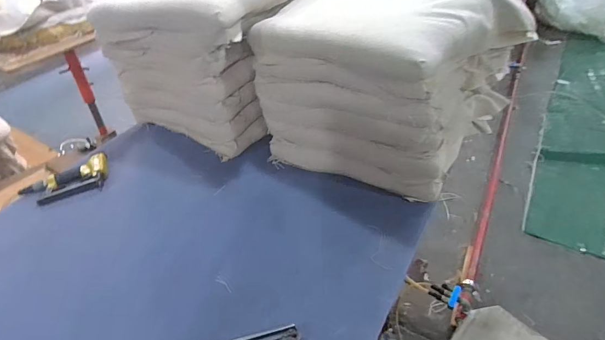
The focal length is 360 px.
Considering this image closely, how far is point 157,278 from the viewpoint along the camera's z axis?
2.538 ft

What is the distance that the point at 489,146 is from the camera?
2271mm

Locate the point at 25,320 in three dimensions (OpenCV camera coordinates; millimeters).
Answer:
(-585, 318, 722)

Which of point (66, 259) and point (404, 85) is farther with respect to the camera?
point (66, 259)

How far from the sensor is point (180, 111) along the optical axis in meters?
1.03

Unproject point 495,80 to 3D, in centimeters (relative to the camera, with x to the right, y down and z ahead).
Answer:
(55.0, -26.1, 110.6)

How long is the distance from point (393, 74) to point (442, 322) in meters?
1.09

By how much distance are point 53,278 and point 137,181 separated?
327mm

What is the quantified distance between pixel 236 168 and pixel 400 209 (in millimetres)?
451

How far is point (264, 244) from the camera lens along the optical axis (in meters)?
0.82

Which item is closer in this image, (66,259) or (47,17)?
(66,259)

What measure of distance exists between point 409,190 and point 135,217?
2.238ft

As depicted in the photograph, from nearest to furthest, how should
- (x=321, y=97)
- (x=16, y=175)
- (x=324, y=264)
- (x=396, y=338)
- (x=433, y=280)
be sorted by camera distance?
(x=324, y=264), (x=321, y=97), (x=396, y=338), (x=433, y=280), (x=16, y=175)

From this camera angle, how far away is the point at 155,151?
112.2 cm

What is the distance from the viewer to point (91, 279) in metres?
0.78

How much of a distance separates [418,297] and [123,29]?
1.41 meters

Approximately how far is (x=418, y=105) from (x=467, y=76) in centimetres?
21.0

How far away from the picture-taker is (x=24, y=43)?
1132mm

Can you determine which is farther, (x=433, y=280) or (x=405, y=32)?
(x=433, y=280)

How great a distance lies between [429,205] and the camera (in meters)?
0.89

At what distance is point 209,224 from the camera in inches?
34.39

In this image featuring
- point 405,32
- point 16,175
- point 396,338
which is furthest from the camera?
point 16,175

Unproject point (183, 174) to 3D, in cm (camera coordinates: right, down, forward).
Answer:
(-34.7, 1.3, 102.4)
